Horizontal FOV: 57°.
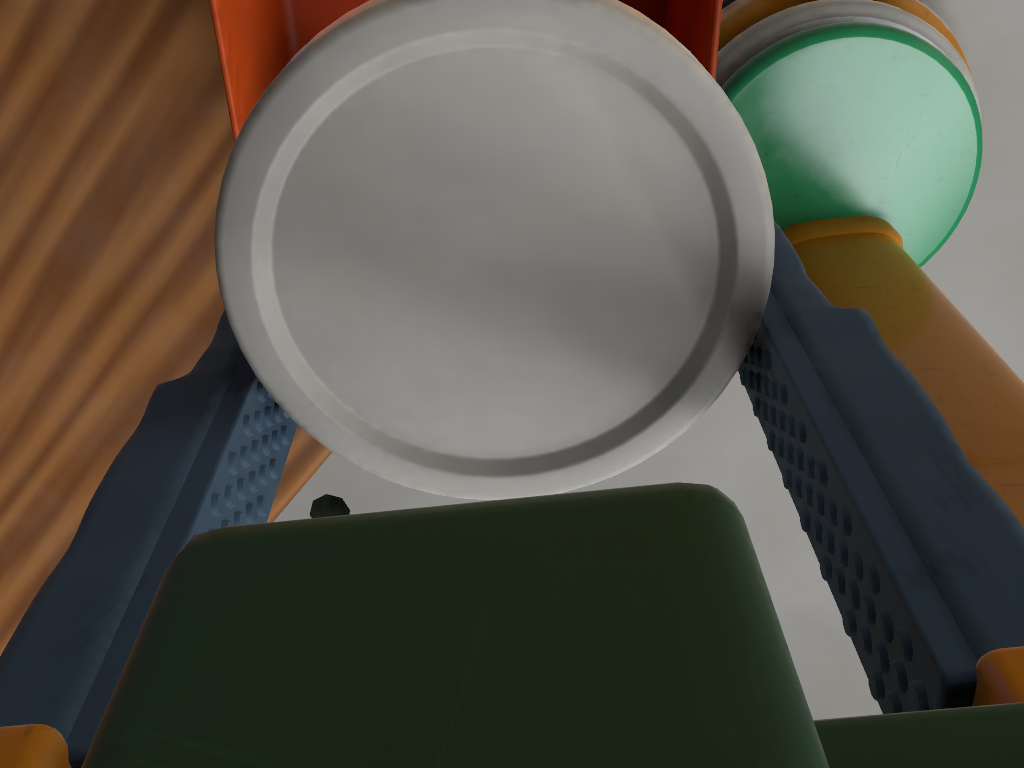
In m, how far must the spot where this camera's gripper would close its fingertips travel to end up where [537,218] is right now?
0.048

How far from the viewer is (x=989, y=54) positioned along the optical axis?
1.242m

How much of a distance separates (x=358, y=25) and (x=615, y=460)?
0.068 metres

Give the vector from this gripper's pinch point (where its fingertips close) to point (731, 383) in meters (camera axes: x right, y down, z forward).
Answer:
(0.350, 0.017, 1.338)

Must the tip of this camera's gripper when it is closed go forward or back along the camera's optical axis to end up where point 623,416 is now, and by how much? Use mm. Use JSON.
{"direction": "back", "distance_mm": 32}

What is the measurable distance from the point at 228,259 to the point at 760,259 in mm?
68

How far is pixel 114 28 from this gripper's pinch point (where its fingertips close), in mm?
379

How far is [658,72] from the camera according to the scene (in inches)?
4.29

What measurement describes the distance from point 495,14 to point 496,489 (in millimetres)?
66

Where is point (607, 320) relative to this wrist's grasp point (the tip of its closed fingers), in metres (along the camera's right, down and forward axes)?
(0.013, 0.009, -0.040)

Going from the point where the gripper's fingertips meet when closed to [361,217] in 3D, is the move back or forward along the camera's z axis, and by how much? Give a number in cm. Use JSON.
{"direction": "back", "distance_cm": 4.8}

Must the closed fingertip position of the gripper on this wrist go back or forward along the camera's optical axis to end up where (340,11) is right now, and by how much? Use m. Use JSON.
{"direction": "forward", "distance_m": 0.283}

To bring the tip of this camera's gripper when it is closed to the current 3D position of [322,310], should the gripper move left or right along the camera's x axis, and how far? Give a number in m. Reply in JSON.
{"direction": "left", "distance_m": 0.025}

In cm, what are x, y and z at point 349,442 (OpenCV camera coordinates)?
(-2.3, 0.8, 13.5)

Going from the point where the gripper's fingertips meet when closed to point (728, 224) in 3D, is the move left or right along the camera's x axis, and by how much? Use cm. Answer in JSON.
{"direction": "right", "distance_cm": 2.8}

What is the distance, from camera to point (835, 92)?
1.066 m

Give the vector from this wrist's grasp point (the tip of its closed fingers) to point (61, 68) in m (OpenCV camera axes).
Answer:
(-0.222, -0.138, 0.298)

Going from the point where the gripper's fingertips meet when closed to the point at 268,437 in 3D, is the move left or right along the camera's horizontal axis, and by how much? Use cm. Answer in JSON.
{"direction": "left", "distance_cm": 3.4}

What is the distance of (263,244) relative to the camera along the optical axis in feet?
0.395

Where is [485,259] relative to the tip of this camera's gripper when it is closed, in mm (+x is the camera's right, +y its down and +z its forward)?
(-3, 2, -45)
